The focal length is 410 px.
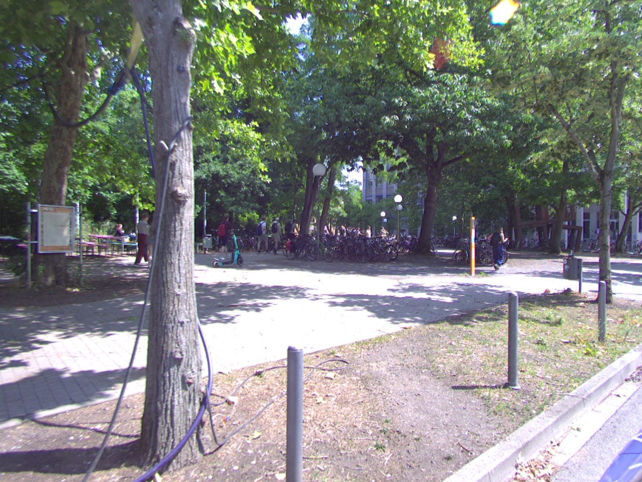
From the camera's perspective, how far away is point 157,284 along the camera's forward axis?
9327 mm

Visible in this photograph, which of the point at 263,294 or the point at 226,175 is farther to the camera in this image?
the point at 226,175

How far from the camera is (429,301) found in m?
7.94

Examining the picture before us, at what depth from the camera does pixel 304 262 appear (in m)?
15.9

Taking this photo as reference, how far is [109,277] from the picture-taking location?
33.6ft

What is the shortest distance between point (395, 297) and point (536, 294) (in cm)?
349

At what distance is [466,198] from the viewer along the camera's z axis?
37.7m

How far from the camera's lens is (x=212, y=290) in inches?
336

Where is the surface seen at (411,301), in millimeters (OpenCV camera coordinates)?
(1737, 1102, 7936)

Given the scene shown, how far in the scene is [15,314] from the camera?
19.8 feet

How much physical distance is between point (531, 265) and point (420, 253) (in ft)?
19.0

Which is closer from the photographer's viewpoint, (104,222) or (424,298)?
(424,298)

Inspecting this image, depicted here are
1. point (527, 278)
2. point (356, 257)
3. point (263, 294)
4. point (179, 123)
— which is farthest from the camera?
point (356, 257)

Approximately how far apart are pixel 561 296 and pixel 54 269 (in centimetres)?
1318

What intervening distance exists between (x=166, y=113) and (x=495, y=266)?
16.3 m

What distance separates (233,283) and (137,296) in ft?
7.77

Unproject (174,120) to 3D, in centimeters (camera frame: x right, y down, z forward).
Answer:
(-86, -68, 238)

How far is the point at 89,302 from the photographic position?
23.2ft

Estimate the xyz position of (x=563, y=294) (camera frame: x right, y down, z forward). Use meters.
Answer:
(5.31, 1.14, 9.15)

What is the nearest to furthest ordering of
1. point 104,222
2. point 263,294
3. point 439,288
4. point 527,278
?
point 263,294 < point 439,288 < point 527,278 < point 104,222

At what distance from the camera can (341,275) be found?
11.7 meters

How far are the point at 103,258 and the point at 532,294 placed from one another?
14.5 metres

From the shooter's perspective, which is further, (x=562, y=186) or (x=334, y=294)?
(x=562, y=186)
